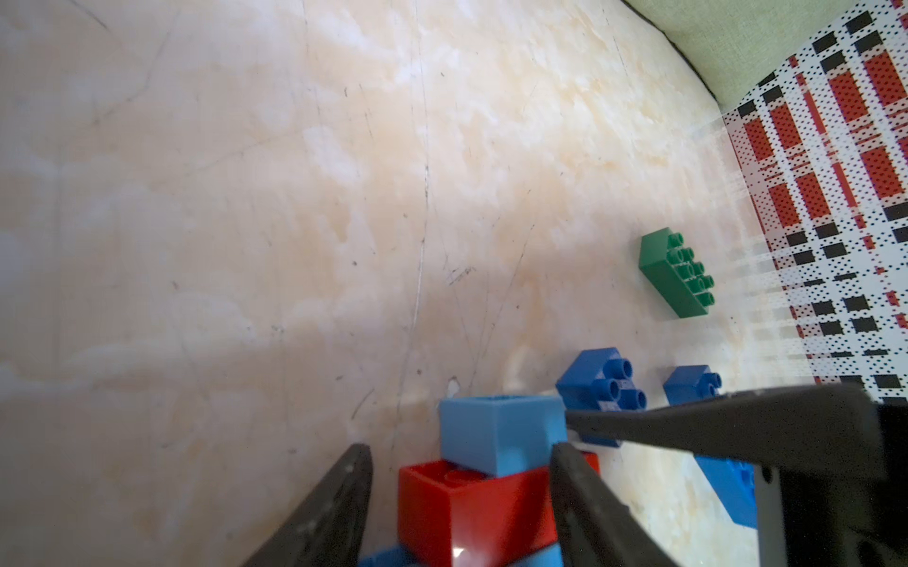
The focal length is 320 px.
Operator: Work out how far the blue square brick located at (499, 432) is from the camera's viewpoint.
(A) 14.5 centimetres
(B) 22.7 centimetres
(C) 9.3 centimetres
Robot: (C)
Operator: From this vantage point, how far off is the green brick located at (669, 266)?
(A) 9.5 centimetres
(B) 14.6 centimetres
(C) 6.2 centimetres
(D) 22.3 centimetres
Robot: (D)
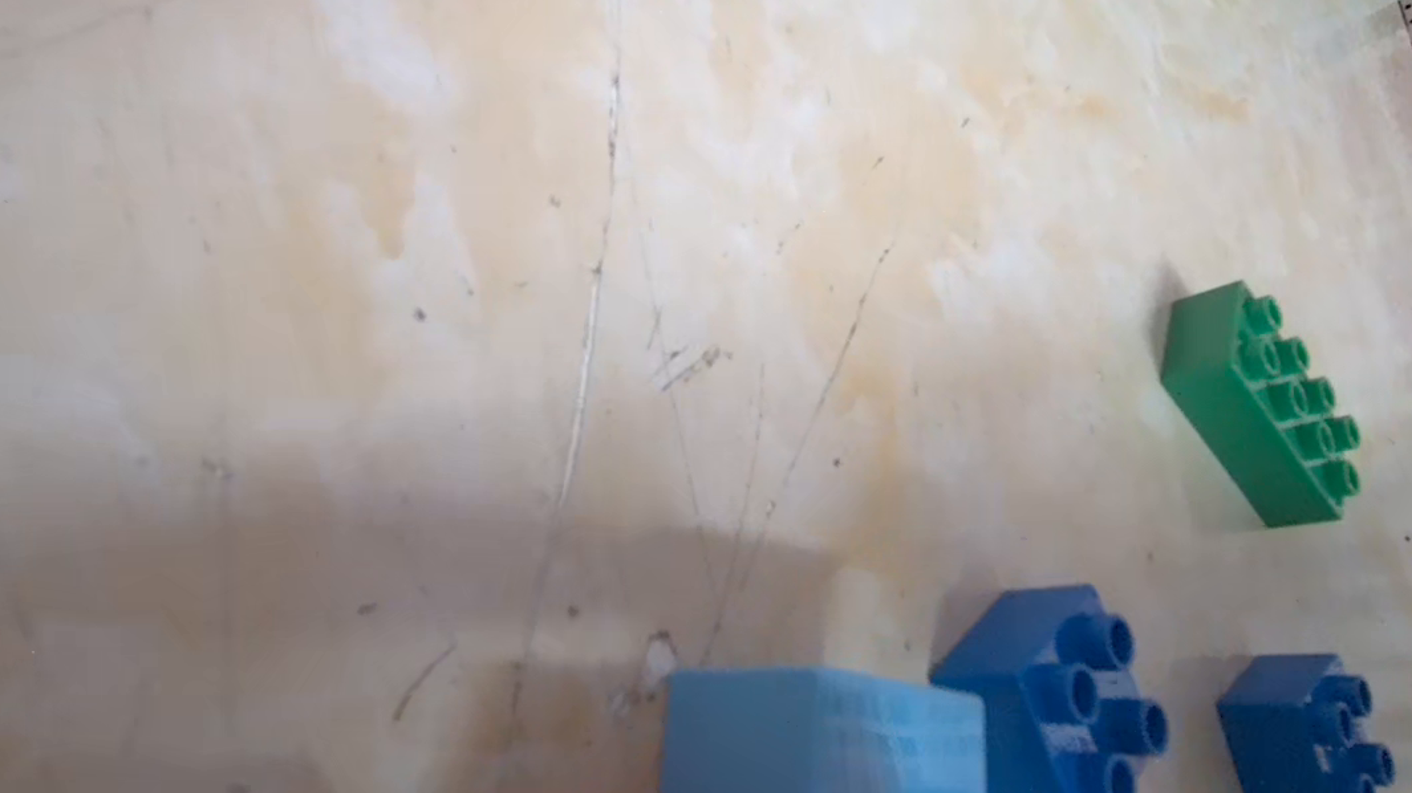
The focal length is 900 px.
Operator: Work out how far the green brick located at (1241, 383) is from the camera's viewpoint.
(A) 23.4 centimetres
(B) 10.9 centimetres
(C) 15.9 centimetres
Robot: (A)
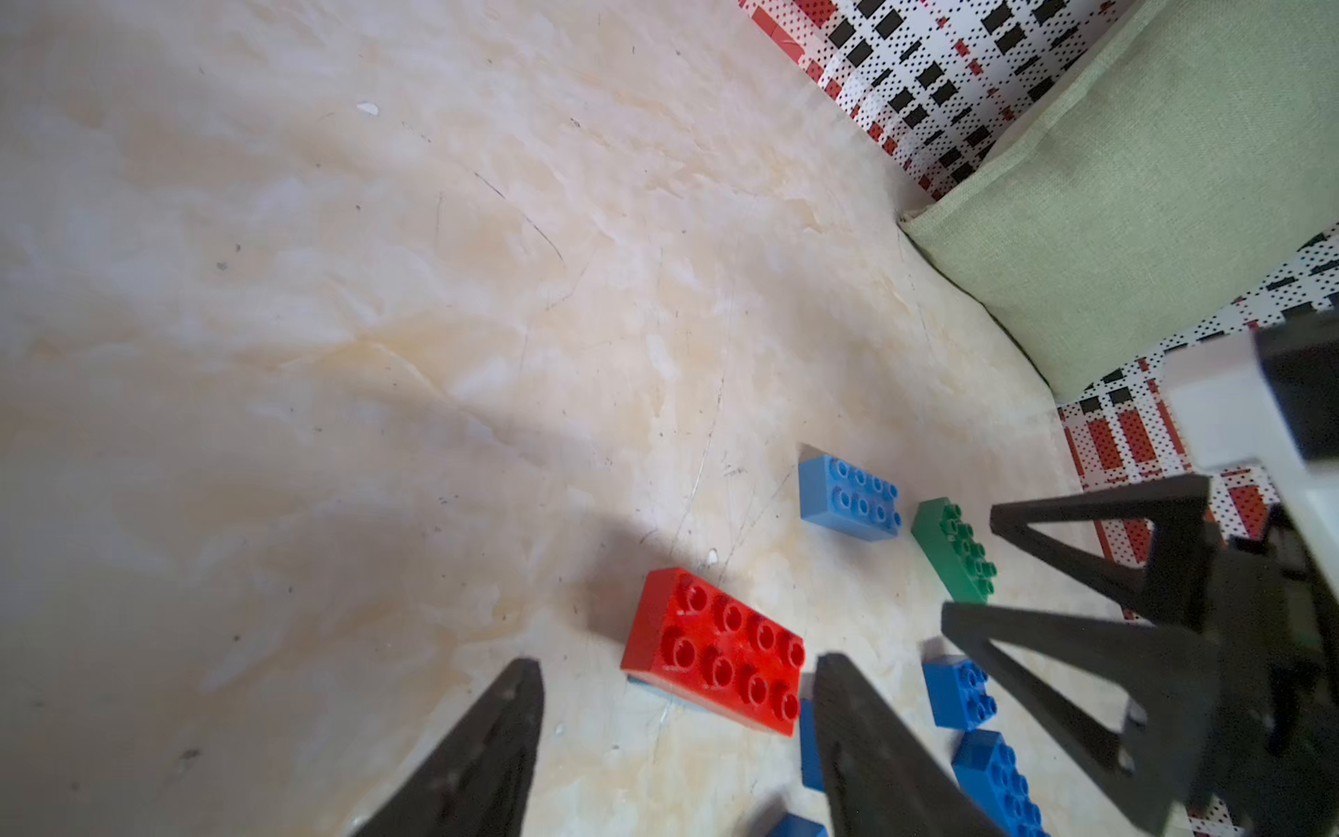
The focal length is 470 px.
Operator: Work out how far the green brick located at (941, 533) is from the camera's viewpoint.
(A) 7.6 centimetres
(B) 31.1 centimetres
(C) 15.4 centimetres
Robot: (B)
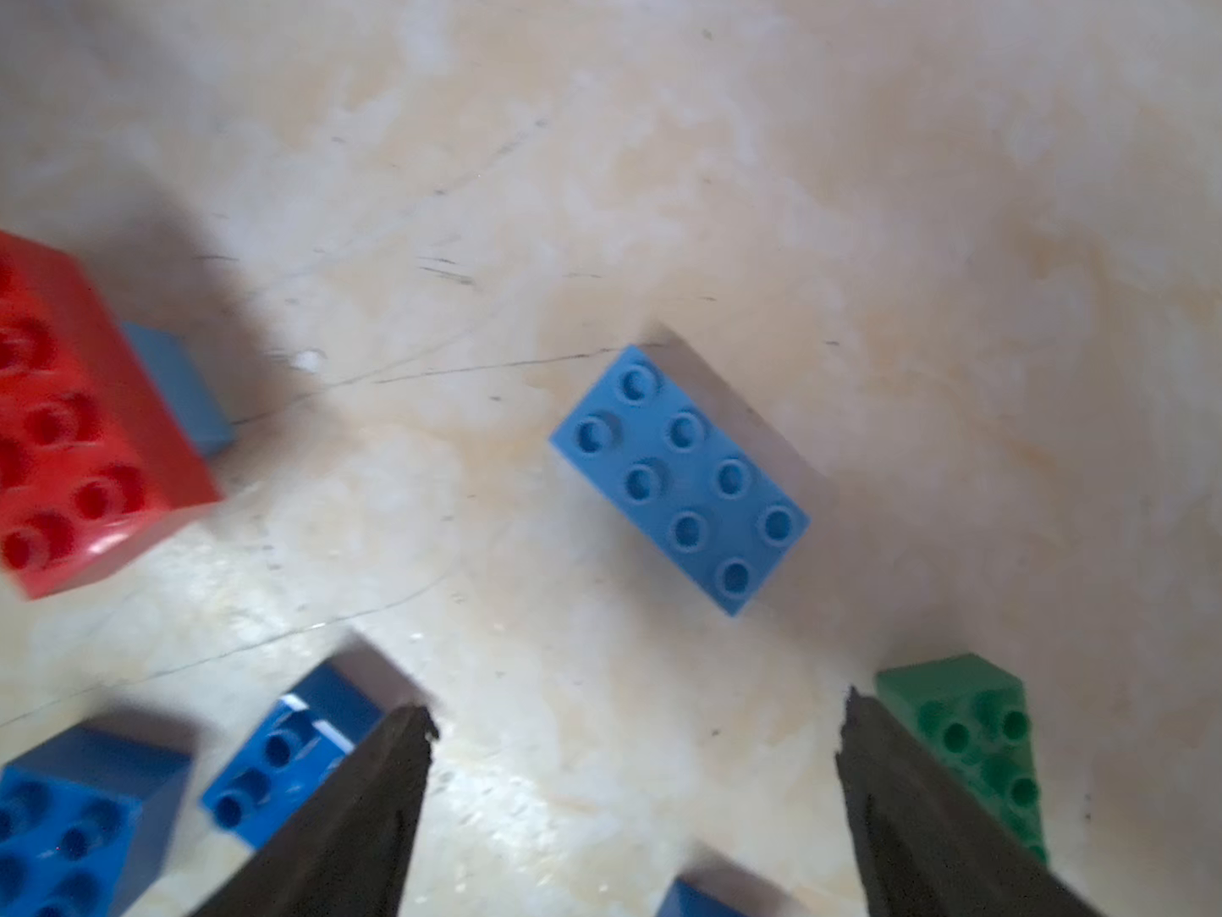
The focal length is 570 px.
Operator: Work out how far the long blue studded plastic brick located at (636, 435) is from the camera's viewpoint.
(A) 8.3 centimetres
(B) 14.3 centimetres
Robot: (B)
